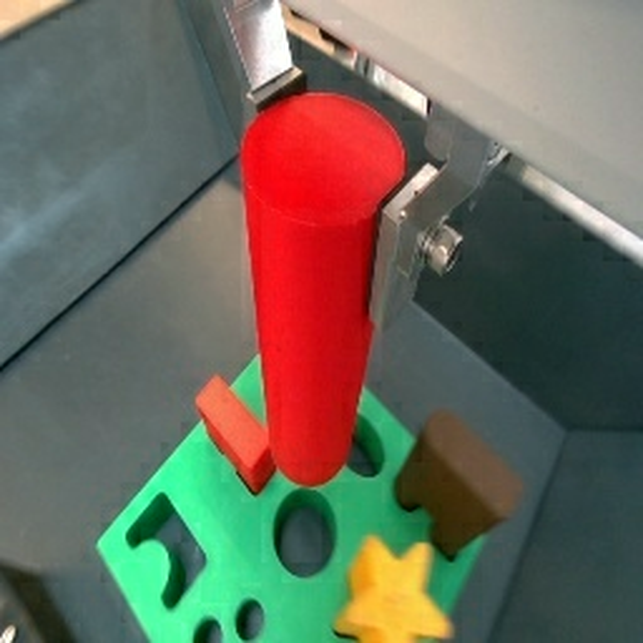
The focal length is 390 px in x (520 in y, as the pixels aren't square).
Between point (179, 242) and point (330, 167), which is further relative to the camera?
point (179, 242)

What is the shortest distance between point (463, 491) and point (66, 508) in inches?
13.95

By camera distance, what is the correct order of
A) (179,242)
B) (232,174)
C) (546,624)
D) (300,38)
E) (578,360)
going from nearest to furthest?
(546,624) → (578,360) → (300,38) → (179,242) → (232,174)

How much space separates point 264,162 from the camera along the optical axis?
0.118m

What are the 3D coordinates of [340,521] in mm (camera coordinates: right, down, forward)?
(22, 124, 323)

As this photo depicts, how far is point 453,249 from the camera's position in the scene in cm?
10.8

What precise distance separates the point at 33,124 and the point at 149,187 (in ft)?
0.416

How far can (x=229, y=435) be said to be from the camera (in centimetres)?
29.8

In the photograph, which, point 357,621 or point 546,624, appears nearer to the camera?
point 357,621

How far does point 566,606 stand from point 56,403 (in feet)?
1.621

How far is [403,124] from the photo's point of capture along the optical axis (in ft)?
1.311

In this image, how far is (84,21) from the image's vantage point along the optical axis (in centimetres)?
45.8

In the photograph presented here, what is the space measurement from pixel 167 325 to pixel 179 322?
14 millimetres

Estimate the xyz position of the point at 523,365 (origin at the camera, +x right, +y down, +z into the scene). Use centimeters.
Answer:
(22.3, 3.5, 41.5)

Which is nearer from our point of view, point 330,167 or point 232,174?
point 330,167

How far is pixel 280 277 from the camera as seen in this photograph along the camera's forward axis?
12.5 centimetres

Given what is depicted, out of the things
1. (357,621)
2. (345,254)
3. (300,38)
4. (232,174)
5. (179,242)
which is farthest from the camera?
(232,174)

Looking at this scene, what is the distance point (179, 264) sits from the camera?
0.487 meters

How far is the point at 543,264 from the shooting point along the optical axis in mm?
359

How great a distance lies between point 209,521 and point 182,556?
6.0 centimetres

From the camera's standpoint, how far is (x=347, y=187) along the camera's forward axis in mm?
113

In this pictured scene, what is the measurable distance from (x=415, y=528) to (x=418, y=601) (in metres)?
0.115

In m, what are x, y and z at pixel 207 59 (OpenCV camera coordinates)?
(-0.148, -0.272, 0.537)
